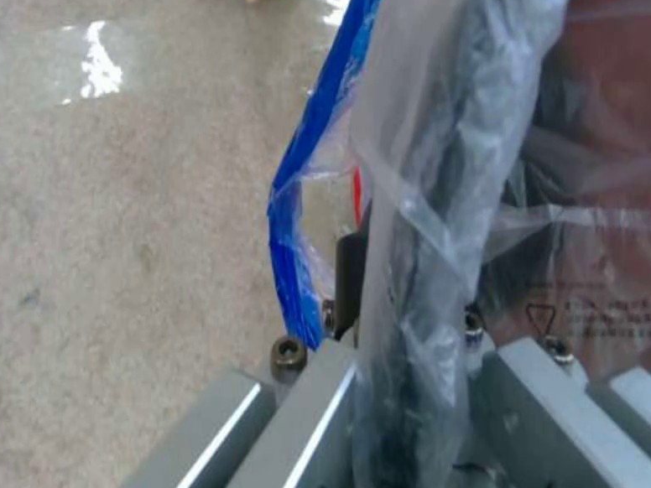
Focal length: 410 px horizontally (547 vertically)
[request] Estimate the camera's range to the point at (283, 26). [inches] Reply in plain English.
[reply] Its depth is about 14.6 inches.
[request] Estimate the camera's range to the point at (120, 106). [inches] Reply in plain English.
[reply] Its depth is about 13.7 inches.
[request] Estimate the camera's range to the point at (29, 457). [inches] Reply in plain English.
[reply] Its depth is about 13.9 inches.
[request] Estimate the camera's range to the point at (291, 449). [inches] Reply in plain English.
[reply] Its depth is about 2.8 inches.
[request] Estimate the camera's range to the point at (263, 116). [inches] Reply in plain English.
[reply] Its depth is about 14.9 inches.
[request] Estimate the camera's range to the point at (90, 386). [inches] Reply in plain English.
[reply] Its depth is about 14.2 inches.
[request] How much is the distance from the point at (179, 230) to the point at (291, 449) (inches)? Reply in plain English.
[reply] 12.9 inches or so.
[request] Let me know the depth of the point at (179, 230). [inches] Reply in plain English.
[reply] About 14.7 inches.
